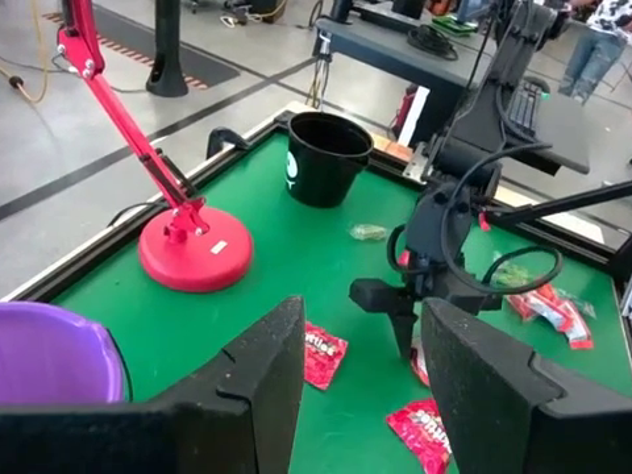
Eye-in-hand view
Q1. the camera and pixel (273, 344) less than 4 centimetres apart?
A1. no

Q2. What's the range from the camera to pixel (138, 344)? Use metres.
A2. About 0.473 metres.

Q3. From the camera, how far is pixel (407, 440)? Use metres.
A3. Looks like 0.451 metres.

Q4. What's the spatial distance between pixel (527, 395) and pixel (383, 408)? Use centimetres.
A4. 45.3 centimetres

